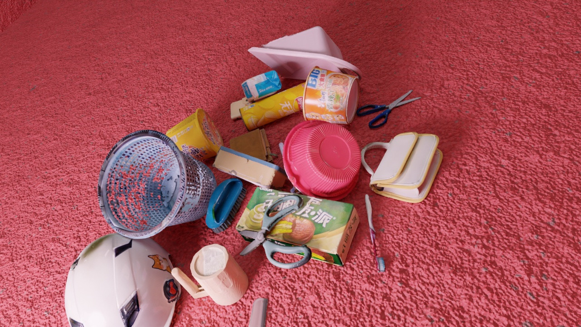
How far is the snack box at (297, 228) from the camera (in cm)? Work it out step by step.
Edge pixels: (245, 207), (353, 237)
True span: about 23.7 cm
Apparent span = sqrt((353 - 245)^2 + (237 - 207)^2) = 112 px
Focal length: about 420 px
Depth = focal length * true span / apparent span = 420 * 23.7 / 112 = 88.9 cm
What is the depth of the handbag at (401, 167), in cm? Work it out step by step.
Edge pixels: (361, 157), (442, 157)
True span: about 18.1 cm
Apparent span = 442 - 361 = 81 px
Depth = focal length * true span / apparent span = 420 * 18.1 / 81 = 93.9 cm
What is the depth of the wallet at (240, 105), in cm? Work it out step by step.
Edge pixels: (246, 97), (231, 118)
True span: about 7.8 cm
Apparent span = sqrt((246 - 231)^2 + (118 - 97)^2) = 26 px
Depth = focal length * true span / apparent span = 420 * 7.8 / 26 = 126.0 cm
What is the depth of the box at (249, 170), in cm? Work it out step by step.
Edge pixels: (216, 155), (284, 182)
True span: about 17.5 cm
Apparent span = sqrt((284 - 216)^2 + (182 - 155)^2) = 73 px
Depth = focal length * true span / apparent span = 420 * 17.5 / 73 = 100.7 cm
